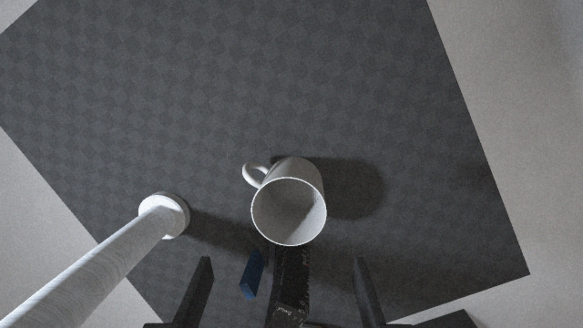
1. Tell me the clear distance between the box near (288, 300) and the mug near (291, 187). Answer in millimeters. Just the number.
59
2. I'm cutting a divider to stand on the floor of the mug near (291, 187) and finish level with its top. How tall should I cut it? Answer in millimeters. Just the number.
103
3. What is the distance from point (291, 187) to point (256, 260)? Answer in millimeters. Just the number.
150
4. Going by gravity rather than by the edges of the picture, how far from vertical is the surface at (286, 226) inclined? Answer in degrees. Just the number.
0
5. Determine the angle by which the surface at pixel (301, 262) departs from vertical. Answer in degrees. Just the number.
0
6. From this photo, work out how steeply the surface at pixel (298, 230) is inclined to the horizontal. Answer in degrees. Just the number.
90
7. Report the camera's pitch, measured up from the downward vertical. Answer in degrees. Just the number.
16
